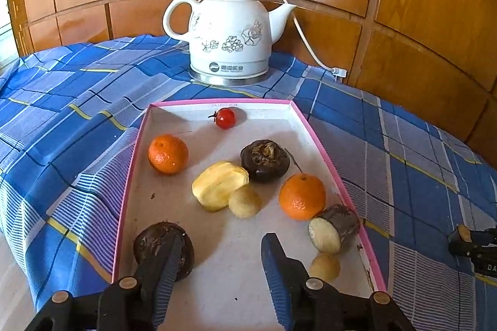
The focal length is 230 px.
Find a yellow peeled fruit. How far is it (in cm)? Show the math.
Location: (214, 187)
Opposite edges: (200, 203), (238, 166)
Span in the image = √((238 − 200)² + (203 − 166)²) = 53 px
True span ≈ 4.5 cm
Distance from the camera = focal length × true span ÷ span in the image = 230 × 4.5 ÷ 53 = 19.5 cm
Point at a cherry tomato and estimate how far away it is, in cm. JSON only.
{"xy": [224, 118], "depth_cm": 27.4}
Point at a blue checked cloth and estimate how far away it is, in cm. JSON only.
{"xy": [49, 137], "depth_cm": 26.8}
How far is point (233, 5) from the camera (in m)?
0.296
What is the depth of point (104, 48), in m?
0.570
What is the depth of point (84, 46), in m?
0.599
